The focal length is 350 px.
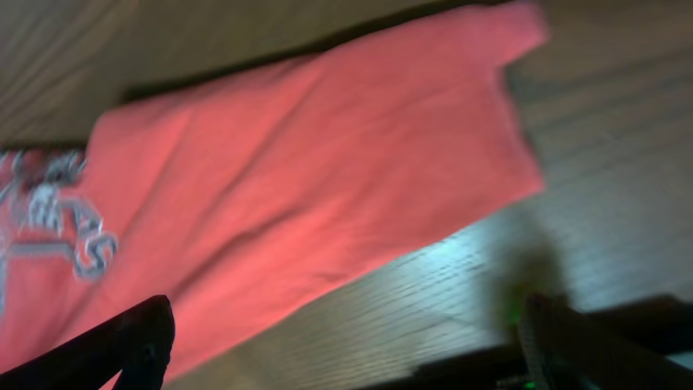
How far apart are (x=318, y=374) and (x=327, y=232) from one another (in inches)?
6.43

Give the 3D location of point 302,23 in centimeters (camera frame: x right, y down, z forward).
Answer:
(-2.7, -11.3, 23.2)

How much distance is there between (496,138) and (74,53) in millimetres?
349

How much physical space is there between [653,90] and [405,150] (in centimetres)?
13.5

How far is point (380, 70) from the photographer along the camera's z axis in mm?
213

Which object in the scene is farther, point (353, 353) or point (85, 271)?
point (85, 271)

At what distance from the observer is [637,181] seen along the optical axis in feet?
0.668

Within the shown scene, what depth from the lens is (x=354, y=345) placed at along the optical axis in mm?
315

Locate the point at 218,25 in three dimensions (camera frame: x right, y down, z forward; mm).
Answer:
(-90, -121, 252)

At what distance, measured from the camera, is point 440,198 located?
231 millimetres

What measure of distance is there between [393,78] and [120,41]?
229 millimetres

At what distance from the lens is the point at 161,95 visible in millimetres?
288

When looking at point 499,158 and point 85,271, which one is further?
point 85,271

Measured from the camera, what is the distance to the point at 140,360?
0.082 meters

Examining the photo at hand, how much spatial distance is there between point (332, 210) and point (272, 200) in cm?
4.9

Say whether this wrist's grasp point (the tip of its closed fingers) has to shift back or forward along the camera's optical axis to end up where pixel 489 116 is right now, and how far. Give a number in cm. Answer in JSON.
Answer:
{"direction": "forward", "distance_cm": 10.6}

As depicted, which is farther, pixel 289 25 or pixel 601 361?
pixel 289 25

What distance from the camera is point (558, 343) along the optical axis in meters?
0.079

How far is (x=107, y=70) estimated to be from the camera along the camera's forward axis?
297 millimetres

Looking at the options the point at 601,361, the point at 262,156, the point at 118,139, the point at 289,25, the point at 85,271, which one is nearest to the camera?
the point at 601,361

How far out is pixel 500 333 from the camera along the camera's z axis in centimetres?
26.5

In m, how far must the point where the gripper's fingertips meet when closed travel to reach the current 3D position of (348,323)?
0.229

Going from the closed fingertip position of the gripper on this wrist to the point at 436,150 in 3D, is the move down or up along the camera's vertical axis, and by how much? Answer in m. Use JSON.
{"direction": "up", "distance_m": 0.062}

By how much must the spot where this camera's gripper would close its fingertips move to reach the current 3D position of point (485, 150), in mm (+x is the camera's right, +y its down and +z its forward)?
(85, -61, 113)

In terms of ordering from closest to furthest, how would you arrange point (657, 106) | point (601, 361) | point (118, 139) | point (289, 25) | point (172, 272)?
point (601, 361)
point (657, 106)
point (289, 25)
point (118, 139)
point (172, 272)

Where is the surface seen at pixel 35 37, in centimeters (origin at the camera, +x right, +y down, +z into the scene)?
(-27.3, -13.8, 30.9)

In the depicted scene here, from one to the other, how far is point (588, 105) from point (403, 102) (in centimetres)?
10.5
